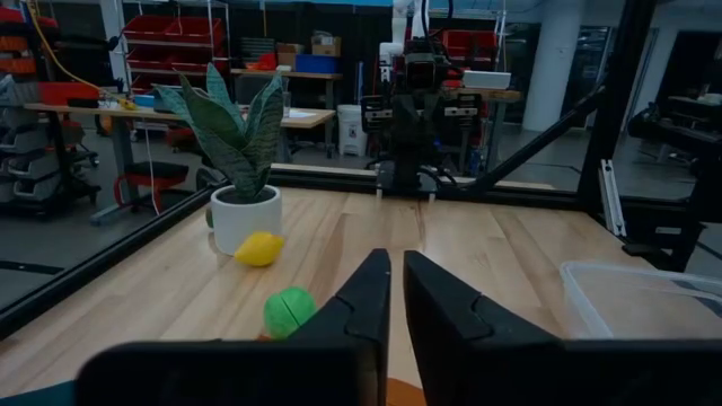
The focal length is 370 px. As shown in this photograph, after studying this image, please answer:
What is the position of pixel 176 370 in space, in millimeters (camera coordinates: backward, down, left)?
(-35, 16, 18)

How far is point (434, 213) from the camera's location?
0.677m

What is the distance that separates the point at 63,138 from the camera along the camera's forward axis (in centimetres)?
272.1

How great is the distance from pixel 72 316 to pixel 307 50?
4558mm

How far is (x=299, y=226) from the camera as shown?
0.598 meters

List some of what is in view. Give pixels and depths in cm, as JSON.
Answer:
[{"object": "yellow lemon", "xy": [261, 248], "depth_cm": 45.4}, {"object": "spiky potted plant", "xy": [238, 135], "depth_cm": 43.9}, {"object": "green fruit", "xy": [290, 310], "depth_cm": 32.6}]

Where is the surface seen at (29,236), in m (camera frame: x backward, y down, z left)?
(-2.352, 0.192, 2.171)

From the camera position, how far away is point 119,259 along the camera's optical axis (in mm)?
464

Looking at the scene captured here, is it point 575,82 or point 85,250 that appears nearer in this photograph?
point 85,250

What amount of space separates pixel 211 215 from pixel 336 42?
4.226 metres

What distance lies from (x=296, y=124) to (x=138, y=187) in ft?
5.072

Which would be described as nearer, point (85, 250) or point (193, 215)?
point (193, 215)

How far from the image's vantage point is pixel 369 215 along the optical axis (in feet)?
2.149

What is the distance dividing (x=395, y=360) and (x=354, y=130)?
13.084 ft

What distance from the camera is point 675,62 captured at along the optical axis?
4.557m

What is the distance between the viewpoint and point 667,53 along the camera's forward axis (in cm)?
455.7

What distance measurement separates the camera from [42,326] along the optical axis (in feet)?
1.138

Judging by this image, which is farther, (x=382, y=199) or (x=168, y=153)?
(x=168, y=153)
